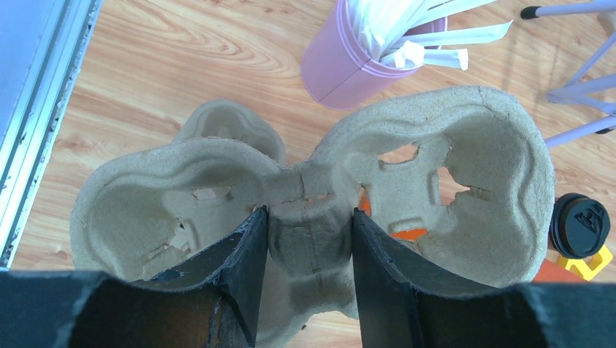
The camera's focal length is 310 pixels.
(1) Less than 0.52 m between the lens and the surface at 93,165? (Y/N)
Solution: Y
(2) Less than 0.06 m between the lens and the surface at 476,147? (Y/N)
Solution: N
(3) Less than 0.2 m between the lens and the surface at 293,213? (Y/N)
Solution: Y
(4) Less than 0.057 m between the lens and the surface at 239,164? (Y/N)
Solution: N
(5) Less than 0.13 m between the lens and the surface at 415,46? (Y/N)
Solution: N
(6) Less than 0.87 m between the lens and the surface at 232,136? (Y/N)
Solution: Y
